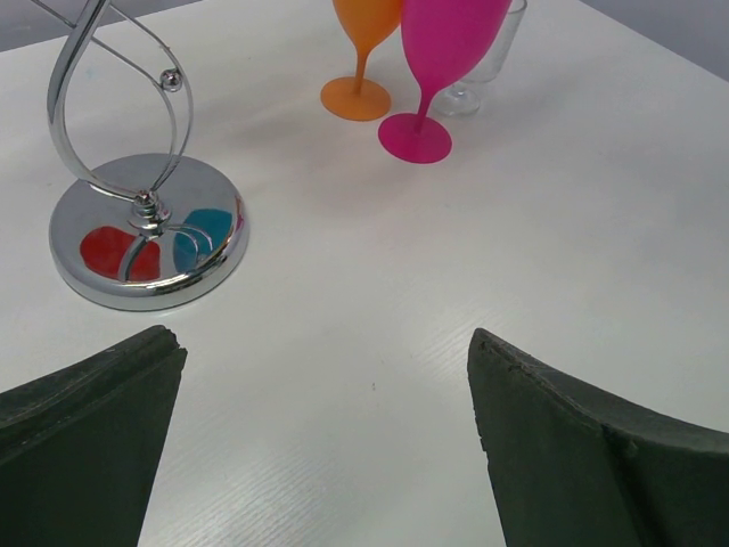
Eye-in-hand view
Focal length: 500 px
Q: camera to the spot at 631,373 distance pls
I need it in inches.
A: 15.0in
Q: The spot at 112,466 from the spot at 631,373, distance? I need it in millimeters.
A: 379mm
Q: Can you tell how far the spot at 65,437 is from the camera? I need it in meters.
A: 0.085m
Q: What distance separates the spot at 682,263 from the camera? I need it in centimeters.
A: 45.6cm
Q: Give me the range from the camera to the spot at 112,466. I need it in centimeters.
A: 10.2cm
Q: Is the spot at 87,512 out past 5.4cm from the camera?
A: yes
